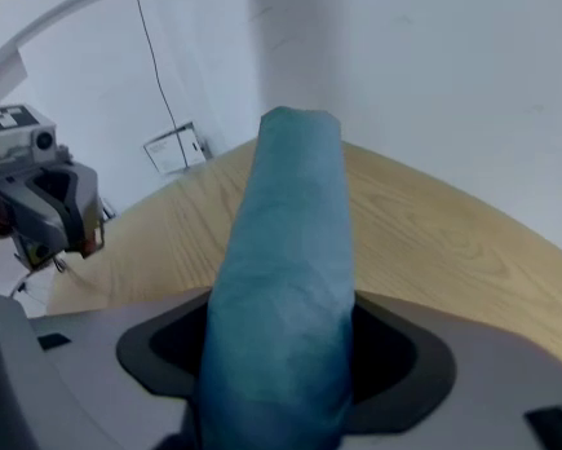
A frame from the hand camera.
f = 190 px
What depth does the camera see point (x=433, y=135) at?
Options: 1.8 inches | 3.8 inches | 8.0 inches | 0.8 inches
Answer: 8.0 inches
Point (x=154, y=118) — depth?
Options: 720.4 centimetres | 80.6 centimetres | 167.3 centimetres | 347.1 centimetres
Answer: 80.6 centimetres
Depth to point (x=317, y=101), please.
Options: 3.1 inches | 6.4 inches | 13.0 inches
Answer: 13.0 inches
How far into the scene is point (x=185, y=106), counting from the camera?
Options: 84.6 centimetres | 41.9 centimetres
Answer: 84.6 centimetres
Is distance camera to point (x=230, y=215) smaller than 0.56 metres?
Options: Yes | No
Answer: Yes
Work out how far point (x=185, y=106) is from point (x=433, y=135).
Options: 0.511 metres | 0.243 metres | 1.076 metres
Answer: 1.076 metres
